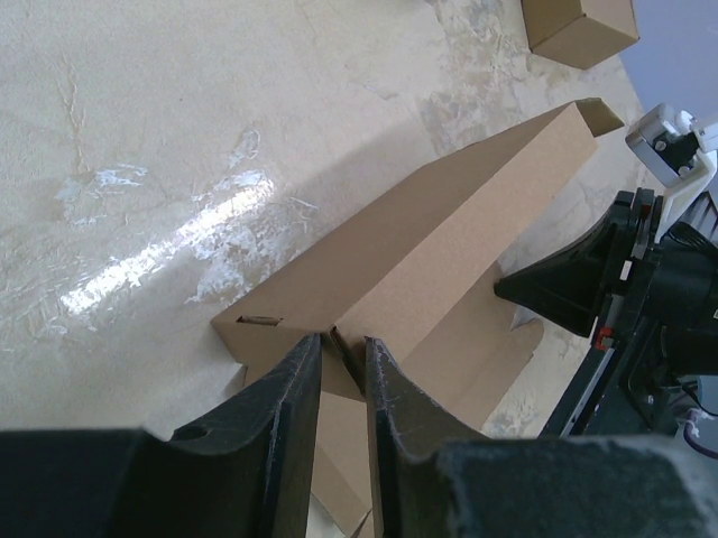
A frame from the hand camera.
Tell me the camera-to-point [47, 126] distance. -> Close to 21.8 cm.
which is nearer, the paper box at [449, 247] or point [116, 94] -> That would be the paper box at [449, 247].
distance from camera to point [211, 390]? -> 24.2 cm.
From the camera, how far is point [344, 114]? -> About 31.9 cm from the camera.
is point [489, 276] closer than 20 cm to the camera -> no
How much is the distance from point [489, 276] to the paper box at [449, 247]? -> Straight line: 21.2 cm.
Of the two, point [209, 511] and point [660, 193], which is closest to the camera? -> That's point [209, 511].
